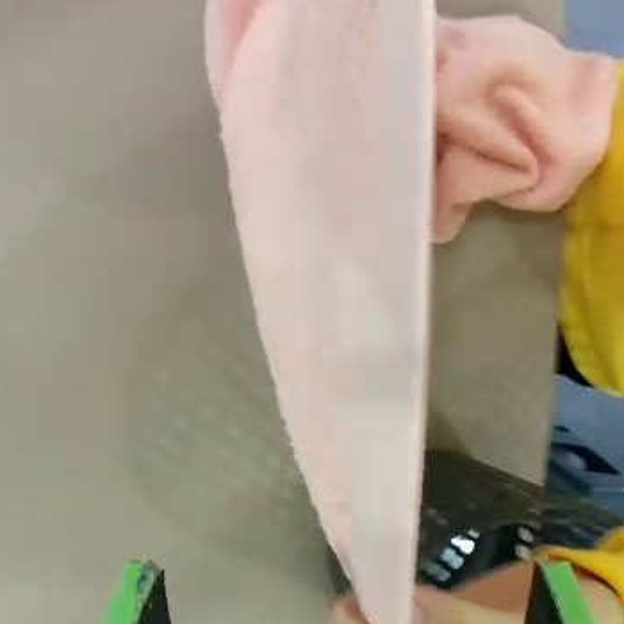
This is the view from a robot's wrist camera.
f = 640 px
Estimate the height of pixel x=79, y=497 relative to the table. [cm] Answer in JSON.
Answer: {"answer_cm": 0.0}
